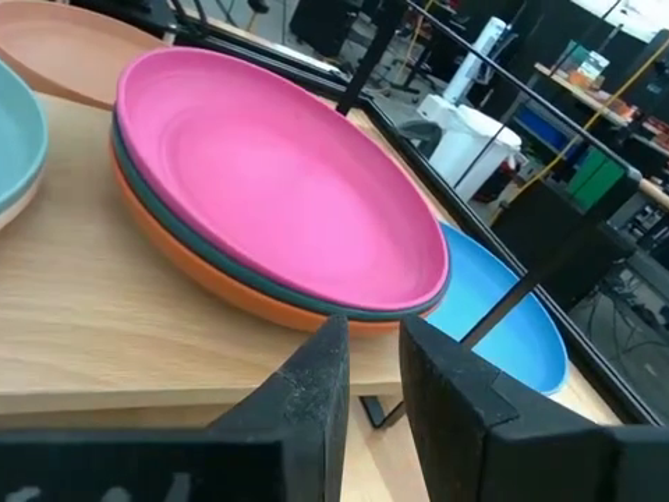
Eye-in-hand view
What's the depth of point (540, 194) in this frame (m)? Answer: 2.154 metres
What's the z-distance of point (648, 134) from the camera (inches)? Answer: 94.5 inches
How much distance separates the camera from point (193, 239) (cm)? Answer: 17.4 centimetres
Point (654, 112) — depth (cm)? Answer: 233.6 centimetres
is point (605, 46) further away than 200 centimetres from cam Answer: yes
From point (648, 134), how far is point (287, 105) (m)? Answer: 2.751 metres
